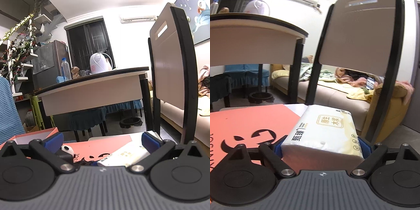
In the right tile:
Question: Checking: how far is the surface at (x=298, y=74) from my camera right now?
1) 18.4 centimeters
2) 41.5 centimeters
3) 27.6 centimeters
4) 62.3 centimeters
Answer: 4

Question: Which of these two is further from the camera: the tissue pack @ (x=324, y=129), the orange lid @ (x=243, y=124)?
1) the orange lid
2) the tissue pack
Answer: 1

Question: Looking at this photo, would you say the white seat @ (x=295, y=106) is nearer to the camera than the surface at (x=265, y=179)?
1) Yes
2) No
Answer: 2

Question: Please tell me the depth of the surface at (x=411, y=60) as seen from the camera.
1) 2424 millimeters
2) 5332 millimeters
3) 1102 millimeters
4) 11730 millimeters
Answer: 3

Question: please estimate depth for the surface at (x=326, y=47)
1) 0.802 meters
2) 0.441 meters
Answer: 2

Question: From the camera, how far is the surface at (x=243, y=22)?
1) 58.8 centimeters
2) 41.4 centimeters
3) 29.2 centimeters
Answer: 3

